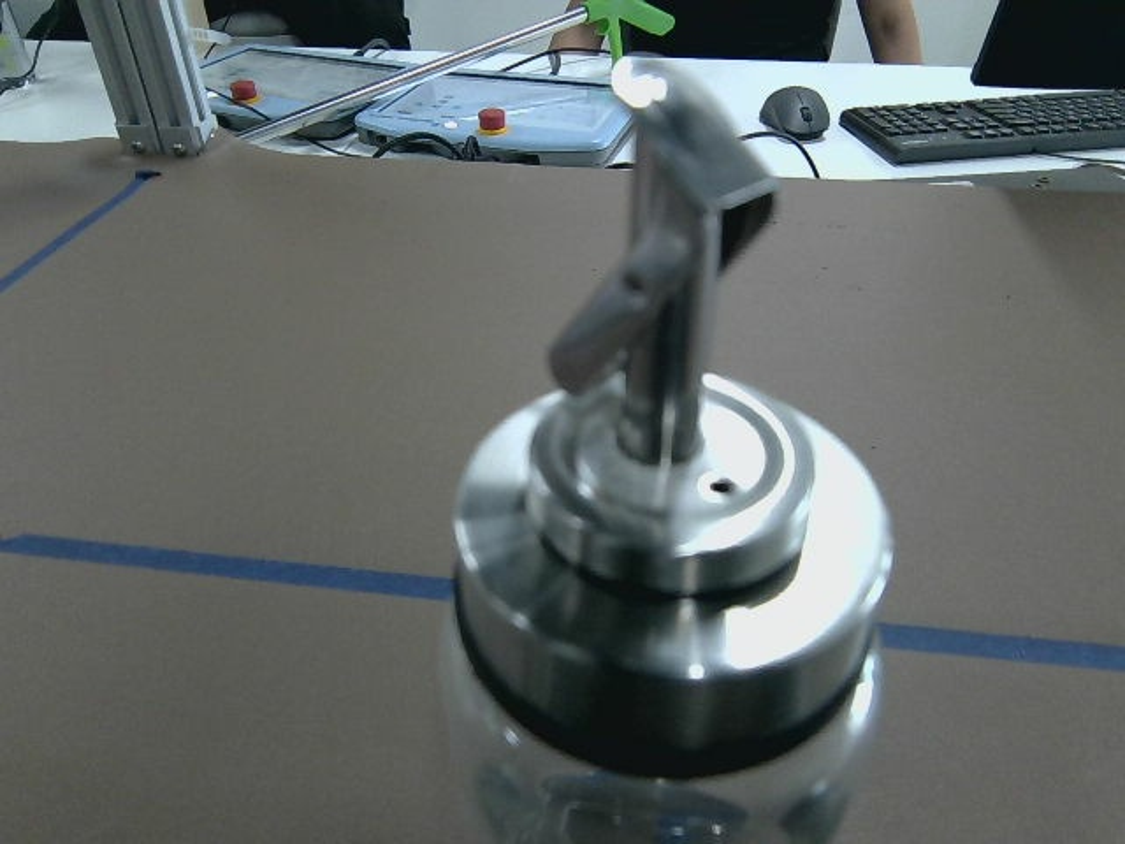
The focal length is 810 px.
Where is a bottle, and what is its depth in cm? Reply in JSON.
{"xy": [661, 654], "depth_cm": 8.2}
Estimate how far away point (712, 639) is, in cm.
8.3
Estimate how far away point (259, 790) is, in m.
0.24
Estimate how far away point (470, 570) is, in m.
0.09
